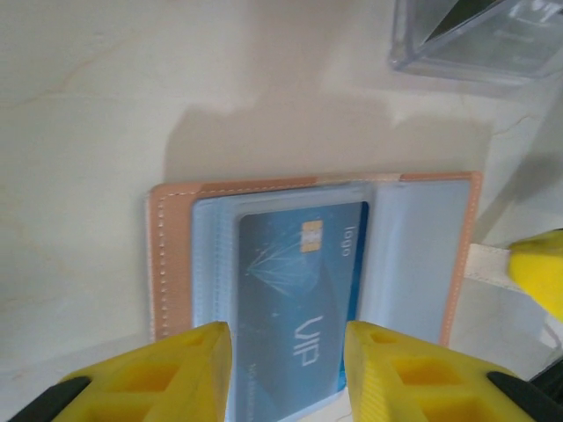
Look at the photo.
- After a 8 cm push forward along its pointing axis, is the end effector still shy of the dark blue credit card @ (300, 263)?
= No.
